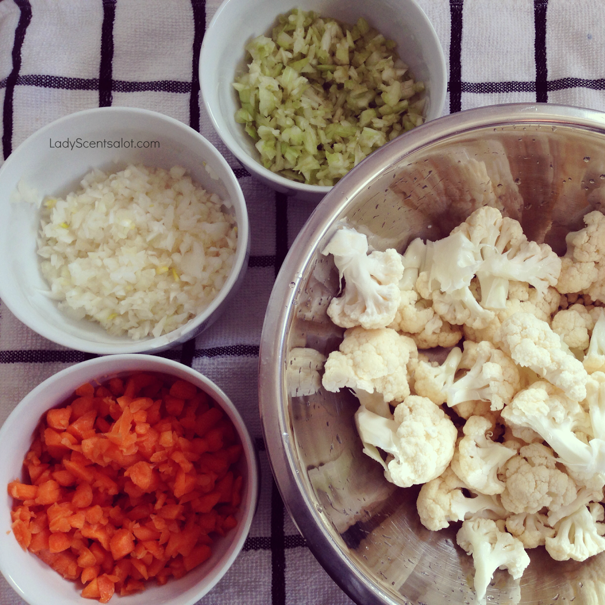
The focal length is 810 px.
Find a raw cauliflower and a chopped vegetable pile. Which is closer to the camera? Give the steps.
Raw cauliflower: at (364, 281), depth ≈ 35.8 cm
Chopped vegetable pile: at (324, 96), depth ≈ 41.4 cm
Comparison: 35.8 < 41.4
Answer: raw cauliflower
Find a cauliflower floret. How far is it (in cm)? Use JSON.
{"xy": [506, 256], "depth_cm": 37.6}
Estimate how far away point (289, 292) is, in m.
0.34
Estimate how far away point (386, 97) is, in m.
0.40
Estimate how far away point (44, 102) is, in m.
0.45
